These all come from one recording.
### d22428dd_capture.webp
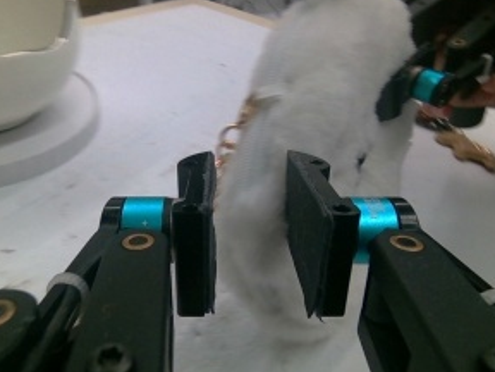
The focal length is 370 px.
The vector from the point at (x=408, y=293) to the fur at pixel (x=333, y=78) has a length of 10 centimeters.
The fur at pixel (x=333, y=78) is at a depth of 14 centimeters.
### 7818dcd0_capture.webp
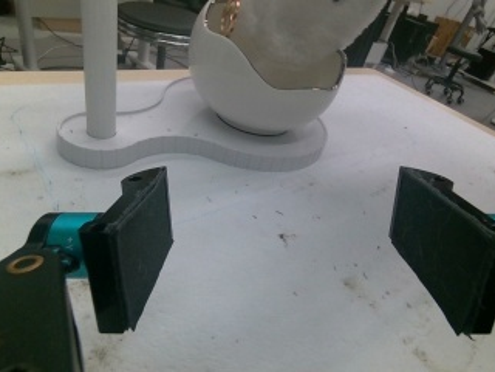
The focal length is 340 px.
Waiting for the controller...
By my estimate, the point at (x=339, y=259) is 22 centimeters from the camera.
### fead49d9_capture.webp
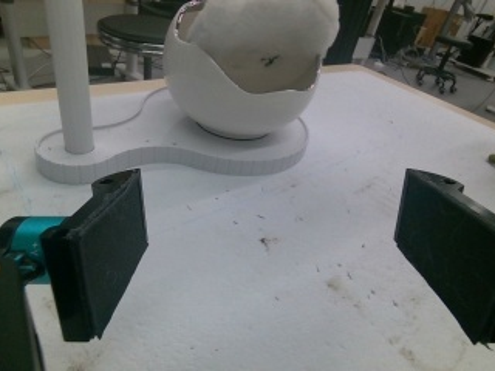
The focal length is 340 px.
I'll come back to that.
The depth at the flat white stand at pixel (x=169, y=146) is 27 centimeters.
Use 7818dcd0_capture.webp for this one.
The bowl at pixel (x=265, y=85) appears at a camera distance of 25 centimeters.
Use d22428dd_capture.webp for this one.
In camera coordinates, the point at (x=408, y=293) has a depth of 6 centimeters.
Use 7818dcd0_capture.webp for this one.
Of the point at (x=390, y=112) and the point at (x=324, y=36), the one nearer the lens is the point at (x=324, y=36).
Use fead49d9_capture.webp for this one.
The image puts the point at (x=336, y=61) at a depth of 158 centimeters.
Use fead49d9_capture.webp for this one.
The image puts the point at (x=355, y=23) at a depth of 149 centimeters.
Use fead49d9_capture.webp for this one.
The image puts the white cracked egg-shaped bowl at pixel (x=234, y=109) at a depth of 26 centimeters.
